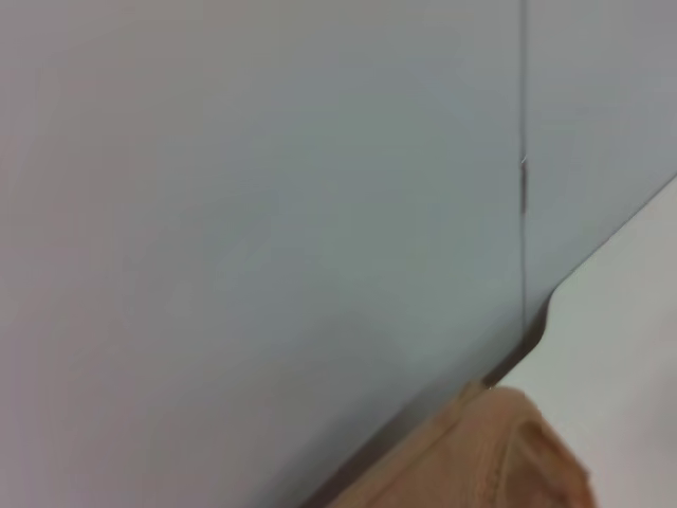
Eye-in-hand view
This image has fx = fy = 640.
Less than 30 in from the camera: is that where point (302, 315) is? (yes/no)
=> yes
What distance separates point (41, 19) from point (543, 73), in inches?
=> 10.5 in
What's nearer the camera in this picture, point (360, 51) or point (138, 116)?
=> point (138, 116)
